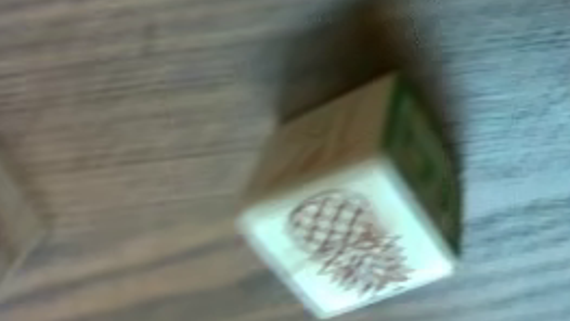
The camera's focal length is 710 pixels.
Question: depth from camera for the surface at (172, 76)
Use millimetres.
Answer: roughly 149 mm

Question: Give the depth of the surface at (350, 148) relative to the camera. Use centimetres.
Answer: roughly 11.6 cm

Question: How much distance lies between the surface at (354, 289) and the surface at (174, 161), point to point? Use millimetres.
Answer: roughly 56 mm

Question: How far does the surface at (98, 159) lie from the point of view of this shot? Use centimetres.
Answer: roughly 16.7 cm

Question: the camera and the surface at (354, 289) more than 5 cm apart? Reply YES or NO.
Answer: YES

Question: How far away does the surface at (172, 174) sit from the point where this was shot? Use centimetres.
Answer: roughly 16.5 cm

